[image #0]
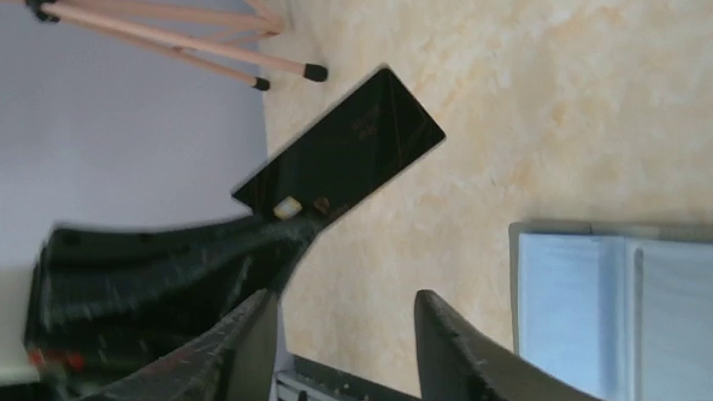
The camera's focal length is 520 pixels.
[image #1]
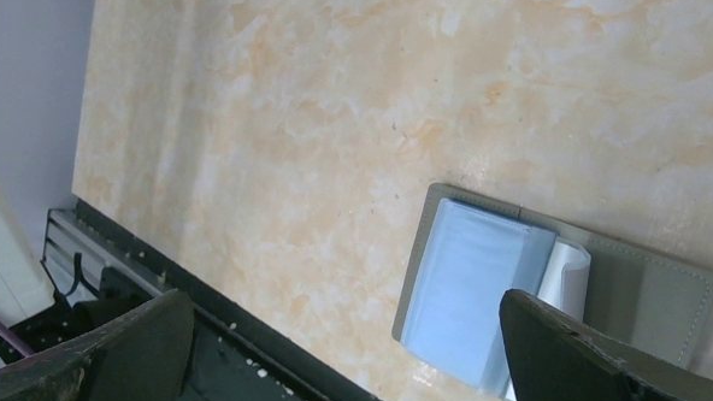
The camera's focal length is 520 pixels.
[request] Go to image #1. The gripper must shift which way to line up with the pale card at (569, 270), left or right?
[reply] right
